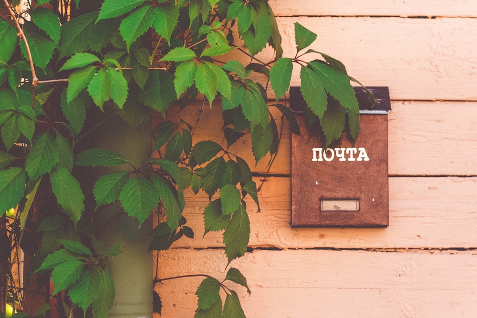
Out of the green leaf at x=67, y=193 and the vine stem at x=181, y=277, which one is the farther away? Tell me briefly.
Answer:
The vine stem sits farther back.
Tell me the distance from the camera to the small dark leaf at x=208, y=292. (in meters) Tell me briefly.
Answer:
Its depth is about 1.60 meters.
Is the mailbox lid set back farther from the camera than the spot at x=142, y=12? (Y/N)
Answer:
Y
